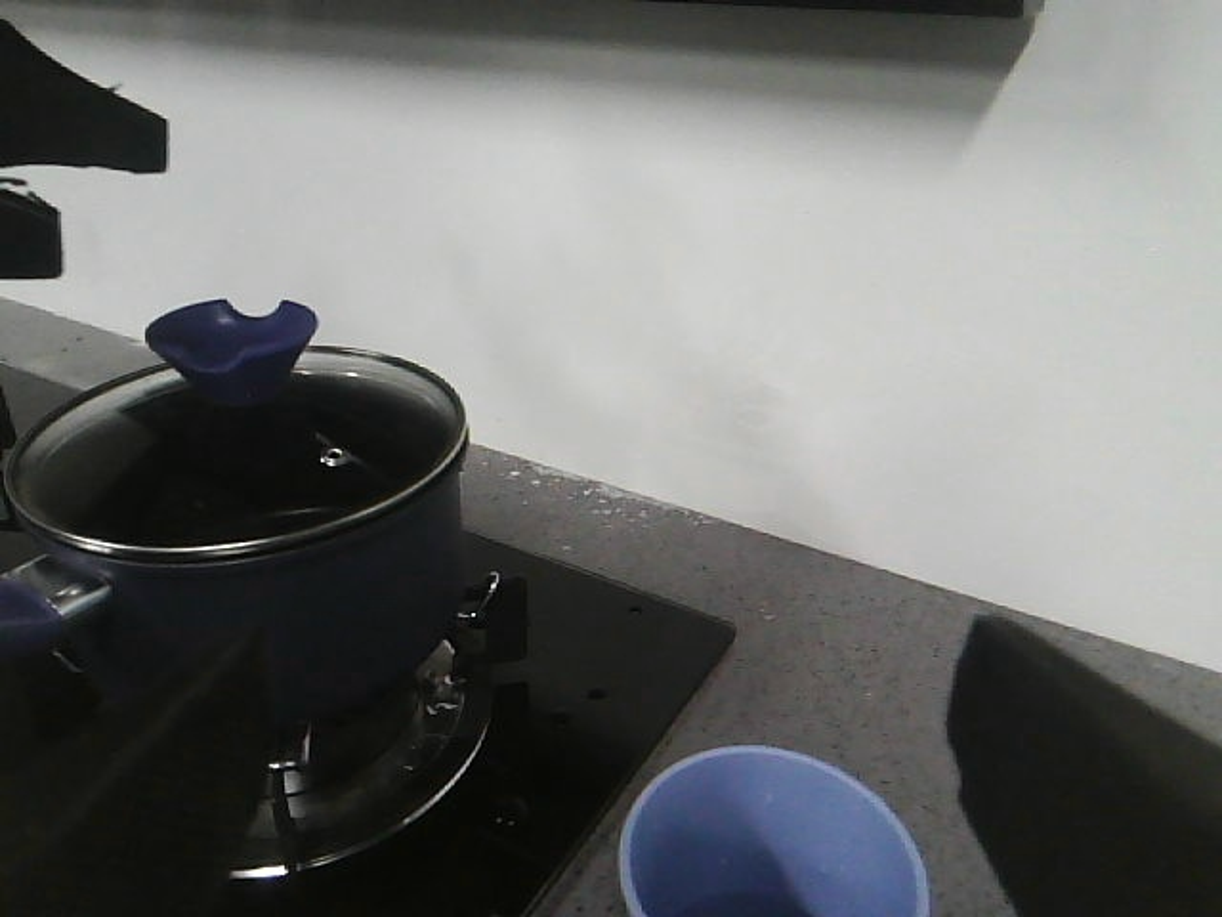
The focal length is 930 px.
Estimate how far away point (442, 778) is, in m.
0.396
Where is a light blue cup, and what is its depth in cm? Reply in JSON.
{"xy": [749, 830], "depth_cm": 30.1}
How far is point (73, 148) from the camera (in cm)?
34.2
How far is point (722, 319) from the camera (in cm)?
53.6
